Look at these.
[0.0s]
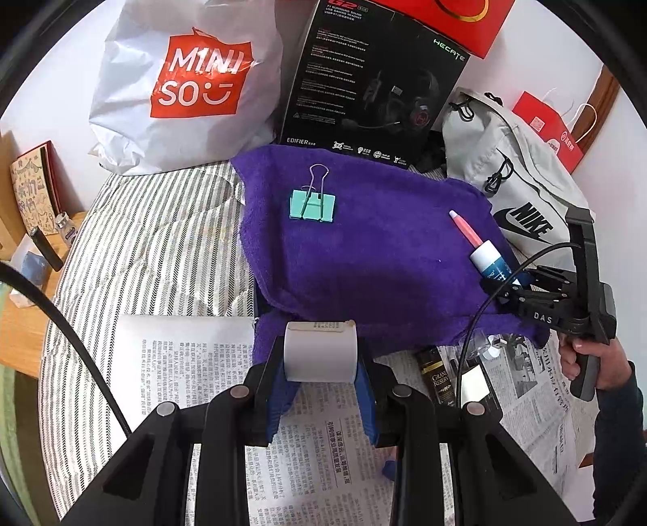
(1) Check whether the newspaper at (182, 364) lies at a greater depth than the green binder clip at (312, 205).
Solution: Nope.
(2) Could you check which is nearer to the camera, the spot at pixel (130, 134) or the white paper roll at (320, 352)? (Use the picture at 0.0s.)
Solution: The white paper roll at (320, 352).
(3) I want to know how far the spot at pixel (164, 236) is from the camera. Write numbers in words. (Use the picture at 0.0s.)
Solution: Nineteen centimetres.
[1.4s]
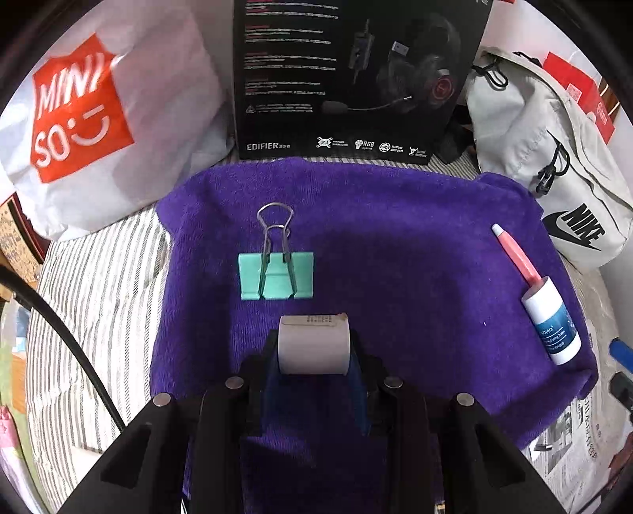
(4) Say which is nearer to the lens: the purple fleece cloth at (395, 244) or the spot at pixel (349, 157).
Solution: The purple fleece cloth at (395, 244).
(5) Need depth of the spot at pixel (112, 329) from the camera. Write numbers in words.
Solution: Twelve centimetres.
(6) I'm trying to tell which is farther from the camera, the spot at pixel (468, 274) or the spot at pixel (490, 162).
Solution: The spot at pixel (490, 162).
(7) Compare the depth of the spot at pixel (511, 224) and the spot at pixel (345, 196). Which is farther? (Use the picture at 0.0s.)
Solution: The spot at pixel (511, 224).
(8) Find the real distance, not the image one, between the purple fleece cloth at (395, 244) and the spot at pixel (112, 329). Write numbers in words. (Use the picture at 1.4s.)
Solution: Twenty-one centimetres.
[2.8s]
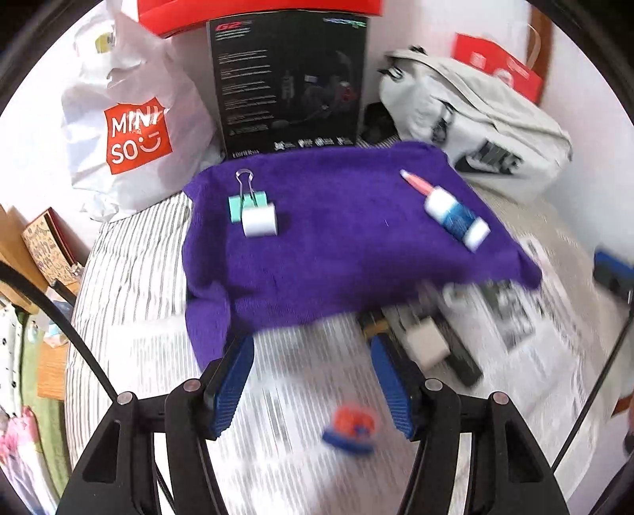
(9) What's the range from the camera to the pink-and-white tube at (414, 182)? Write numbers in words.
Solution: Twenty-nine centimetres.
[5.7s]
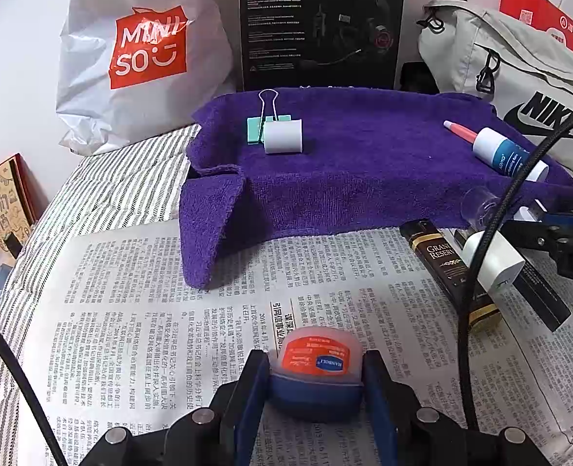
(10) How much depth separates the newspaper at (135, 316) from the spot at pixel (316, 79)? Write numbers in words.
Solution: Twenty-three centimetres.
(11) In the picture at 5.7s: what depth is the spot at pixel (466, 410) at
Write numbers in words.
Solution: Nine centimetres.
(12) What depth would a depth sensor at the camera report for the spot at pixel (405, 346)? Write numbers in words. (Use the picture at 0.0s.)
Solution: Eighteen centimetres.
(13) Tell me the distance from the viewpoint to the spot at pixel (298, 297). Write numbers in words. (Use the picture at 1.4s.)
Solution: Fourteen centimetres.
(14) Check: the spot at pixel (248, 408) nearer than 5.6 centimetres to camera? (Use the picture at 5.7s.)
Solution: Nope.
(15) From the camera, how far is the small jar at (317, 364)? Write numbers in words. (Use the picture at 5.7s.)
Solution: Ten centimetres.
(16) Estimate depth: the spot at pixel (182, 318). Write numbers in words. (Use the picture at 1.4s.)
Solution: Ten centimetres.
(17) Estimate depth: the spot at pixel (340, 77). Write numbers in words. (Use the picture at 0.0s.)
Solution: Twenty-two centimetres.
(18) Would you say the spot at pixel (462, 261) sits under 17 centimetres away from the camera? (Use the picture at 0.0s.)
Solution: Nope.
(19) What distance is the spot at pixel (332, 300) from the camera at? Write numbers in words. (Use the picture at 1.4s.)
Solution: Fourteen centimetres.
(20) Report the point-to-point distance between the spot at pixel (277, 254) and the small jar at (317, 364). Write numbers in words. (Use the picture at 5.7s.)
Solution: Eight centimetres.
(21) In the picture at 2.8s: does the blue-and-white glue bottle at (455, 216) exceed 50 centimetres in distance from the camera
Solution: Nope.
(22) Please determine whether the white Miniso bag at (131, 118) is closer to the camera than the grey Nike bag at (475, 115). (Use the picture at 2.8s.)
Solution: Yep.
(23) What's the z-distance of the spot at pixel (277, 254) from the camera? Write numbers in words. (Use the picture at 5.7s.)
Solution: Seventeen centimetres.
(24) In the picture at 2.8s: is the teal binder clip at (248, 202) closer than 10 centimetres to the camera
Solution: Nope.
